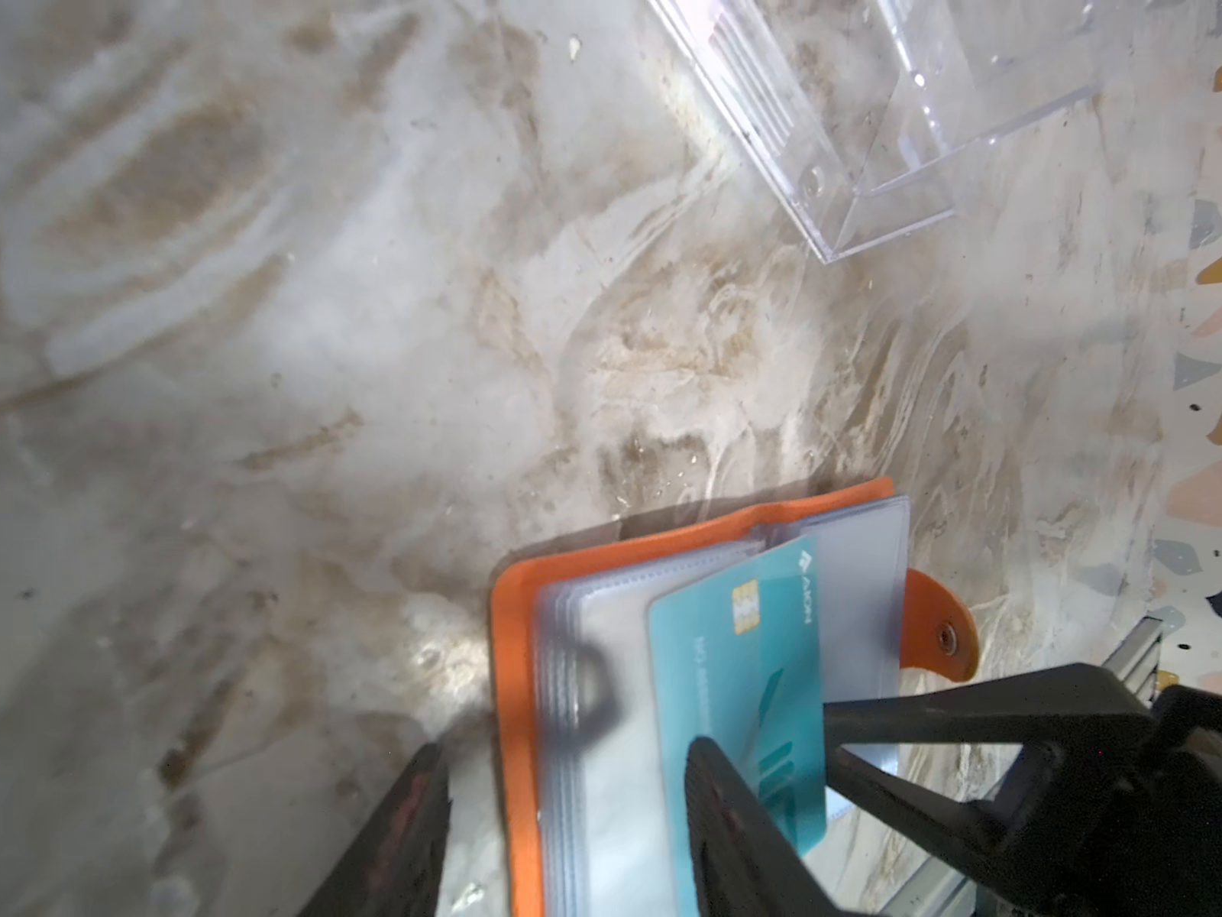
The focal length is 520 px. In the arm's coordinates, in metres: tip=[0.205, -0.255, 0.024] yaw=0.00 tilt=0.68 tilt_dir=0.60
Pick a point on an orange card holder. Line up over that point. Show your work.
Orange card holder: at (516, 635)
Spot straight below the gripper: (531, 751)
Gap right in the picture ≈ -0.002 m
Gap up in the picture ≈ 0.022 m
Picture right, in the arm's axes = (cos(yaw), sin(yaw)) = (cos(0.00), sin(0.00)) = (1.000, 0.000)
Picture up, in the arm's axes = (-sin(yaw), cos(yaw)) = (0.000, 1.000)
Move = gap right × picture right + gap up × picture up = -0.002 × (1.000, 0.000) + 0.022 × (0.000, 1.000) = (-0.002, 0.022) m
Goal = tip + move = (0.205, -0.255) + (-0.002, 0.022) = (0.203, -0.233) m
Distance to move = √((-0.002)² + 0.022²) = 0.022 m
Lined up before the move (within 0.02 m)? 0.022 ≥ 0.02, so no
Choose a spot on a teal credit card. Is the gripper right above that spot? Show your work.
Teal credit card: at (738, 675)
Spot straight below the gripper: (531, 751)
Gap right in the picture ≈ 0.050 m
Gap up in the picture ≈ 0.006 m
Picture right, in the arm's axes = (cos(yaw), sin(yaw)) = (cos(0.00), sin(0.00)) = (1.000, 0.000)
Picture up, in the arm's axes = (-sin(yaw), cos(yaw)) = (0.000, 1.000)
Move = gap right × picture right + gap up × picture up = 0.050 × (1.000, 0.000) + 0.006 × (0.000, 1.000) = (0.050, 0.006) m
Goal = tip + move = (0.205, -0.255) + (0.050, 0.006) = (0.255, -0.249) m
Distance to move = √(0.050² + 0.006²) = 0.050 m
Lined up (within 0.02 m)? 0.050 ≥ 0.02, so no
